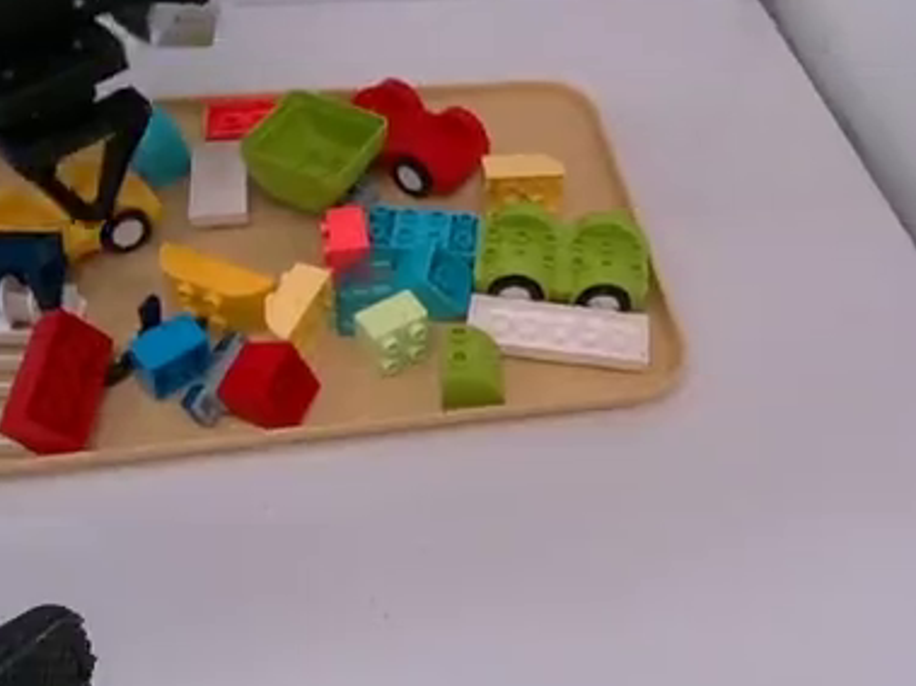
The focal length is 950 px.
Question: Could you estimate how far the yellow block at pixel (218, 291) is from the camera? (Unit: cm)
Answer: Depth: 46.9 centimeters.

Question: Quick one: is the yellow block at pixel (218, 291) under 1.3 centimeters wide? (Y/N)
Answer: N

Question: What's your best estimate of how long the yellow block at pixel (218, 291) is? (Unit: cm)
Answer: About 5.1 centimeters.

